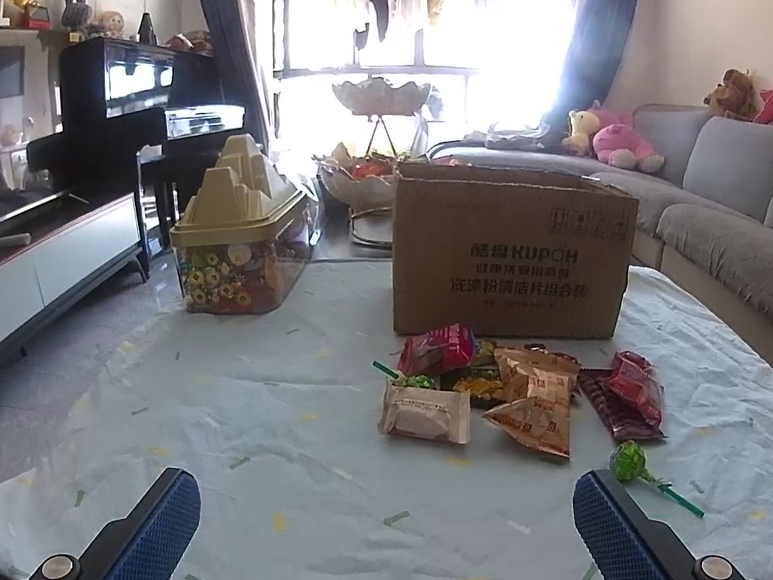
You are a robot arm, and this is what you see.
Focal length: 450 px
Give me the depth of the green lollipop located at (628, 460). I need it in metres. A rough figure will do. Around 0.25 metres
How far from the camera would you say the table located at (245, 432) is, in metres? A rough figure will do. Around 0.31 metres
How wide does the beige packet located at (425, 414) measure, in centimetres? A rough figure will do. Around 4 centimetres
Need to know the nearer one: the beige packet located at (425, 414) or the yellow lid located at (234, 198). The beige packet
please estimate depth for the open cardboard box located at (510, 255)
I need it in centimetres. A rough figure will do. Around 39 centimetres
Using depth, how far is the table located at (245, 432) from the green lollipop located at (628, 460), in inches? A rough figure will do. Around 10 inches
